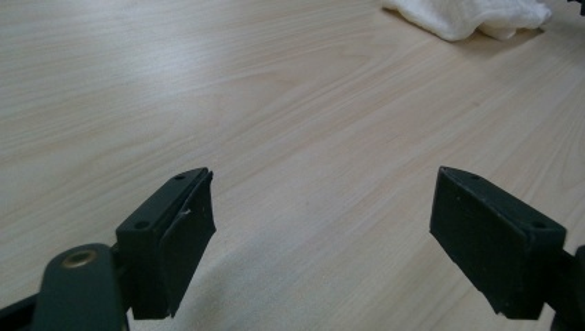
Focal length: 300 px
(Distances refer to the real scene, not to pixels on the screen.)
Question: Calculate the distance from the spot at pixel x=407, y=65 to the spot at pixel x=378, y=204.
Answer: Estimated: 5.9 in.

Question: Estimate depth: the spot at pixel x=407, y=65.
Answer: Roughly 10.1 in from the viewpoint.

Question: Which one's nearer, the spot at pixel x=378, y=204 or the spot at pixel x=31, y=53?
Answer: Should be the spot at pixel x=378, y=204.

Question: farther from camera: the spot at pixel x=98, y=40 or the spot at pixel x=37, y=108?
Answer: The spot at pixel x=98, y=40 is more distant.

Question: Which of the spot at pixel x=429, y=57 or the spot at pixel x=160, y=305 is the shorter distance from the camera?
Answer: The spot at pixel x=160, y=305, it seems.

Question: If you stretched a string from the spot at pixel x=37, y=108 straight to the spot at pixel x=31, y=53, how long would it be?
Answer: 2.1 in

